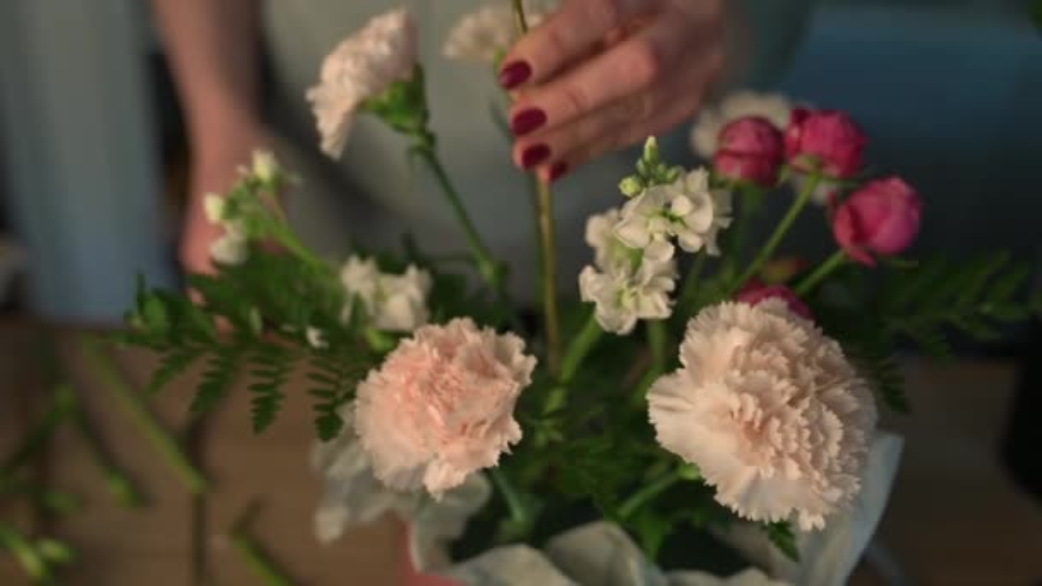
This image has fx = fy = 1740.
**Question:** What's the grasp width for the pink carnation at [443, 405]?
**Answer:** About 2 inches.

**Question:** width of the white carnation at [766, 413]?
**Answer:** About 3 inches.

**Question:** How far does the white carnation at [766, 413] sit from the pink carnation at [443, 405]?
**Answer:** About 4 inches.

